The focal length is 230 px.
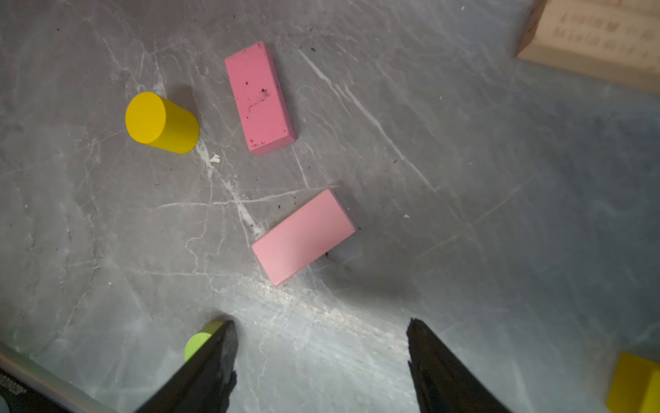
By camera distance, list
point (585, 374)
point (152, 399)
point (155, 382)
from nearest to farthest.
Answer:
point (152, 399) → point (585, 374) → point (155, 382)

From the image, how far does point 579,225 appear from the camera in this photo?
0.419 feet

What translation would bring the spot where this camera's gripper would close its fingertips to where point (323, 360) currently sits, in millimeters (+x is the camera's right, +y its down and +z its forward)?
(2, 47, 57)

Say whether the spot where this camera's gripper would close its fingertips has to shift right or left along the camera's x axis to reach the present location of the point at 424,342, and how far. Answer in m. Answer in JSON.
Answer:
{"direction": "right", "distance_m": 0.036}

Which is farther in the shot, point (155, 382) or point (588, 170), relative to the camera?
point (155, 382)

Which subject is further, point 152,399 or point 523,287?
point 523,287

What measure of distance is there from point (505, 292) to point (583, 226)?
0.053 meters

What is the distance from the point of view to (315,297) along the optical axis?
0.153 metres

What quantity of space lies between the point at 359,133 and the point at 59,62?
259 mm

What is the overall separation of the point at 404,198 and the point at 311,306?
0.089 metres

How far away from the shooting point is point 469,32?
13.9 centimetres

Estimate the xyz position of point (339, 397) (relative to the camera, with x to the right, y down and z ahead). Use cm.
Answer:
(1.1, 11.9, 14.9)

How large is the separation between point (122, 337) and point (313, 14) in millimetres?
264

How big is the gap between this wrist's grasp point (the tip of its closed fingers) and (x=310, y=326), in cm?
6.5

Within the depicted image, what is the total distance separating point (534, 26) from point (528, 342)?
16.3 cm

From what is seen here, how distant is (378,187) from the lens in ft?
0.483

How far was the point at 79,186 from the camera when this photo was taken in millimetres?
189

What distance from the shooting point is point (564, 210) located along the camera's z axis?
0.423ft

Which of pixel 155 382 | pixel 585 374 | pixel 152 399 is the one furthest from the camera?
pixel 155 382

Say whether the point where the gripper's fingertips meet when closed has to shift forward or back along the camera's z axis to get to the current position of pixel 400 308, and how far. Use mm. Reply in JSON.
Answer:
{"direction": "forward", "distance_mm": 49}

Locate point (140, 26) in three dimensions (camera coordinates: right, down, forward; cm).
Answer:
(-14.3, -12.8, 18.1)

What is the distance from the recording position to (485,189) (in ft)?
0.446

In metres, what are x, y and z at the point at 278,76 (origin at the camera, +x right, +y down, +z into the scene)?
(-0.030, -0.080, 0.160)

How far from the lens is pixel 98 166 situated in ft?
0.610

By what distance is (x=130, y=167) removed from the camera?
18.0 cm

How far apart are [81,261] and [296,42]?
23.3 centimetres

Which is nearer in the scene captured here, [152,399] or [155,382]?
[152,399]
